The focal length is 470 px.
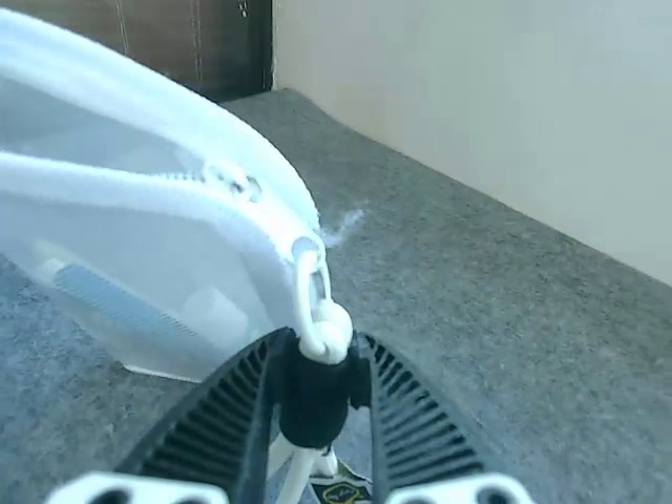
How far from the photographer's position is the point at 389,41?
1.594 feet

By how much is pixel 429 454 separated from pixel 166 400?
186mm

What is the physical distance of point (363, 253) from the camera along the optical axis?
0.340 meters

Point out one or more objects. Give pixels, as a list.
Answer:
- pouch (159, 242)

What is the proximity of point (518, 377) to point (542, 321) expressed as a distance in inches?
2.14

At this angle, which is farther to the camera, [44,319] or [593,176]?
[593,176]

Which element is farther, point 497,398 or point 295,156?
point 295,156

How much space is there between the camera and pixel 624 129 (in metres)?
0.355

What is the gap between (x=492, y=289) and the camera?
1.054 feet

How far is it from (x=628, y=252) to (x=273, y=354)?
35.7 centimetres

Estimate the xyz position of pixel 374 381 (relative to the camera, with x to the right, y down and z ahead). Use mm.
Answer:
(6, 29, 105)

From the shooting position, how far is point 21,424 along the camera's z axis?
8.44 inches

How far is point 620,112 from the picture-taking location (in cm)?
35.4

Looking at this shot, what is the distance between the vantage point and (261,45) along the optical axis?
636 mm

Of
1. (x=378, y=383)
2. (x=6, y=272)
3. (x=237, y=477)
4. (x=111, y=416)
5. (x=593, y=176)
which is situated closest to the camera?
(x=237, y=477)

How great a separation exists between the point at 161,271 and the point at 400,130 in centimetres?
40.7

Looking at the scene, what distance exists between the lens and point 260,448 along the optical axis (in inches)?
3.64

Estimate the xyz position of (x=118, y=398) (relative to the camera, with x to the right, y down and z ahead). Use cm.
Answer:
(-11.2, 7.1, 23.1)
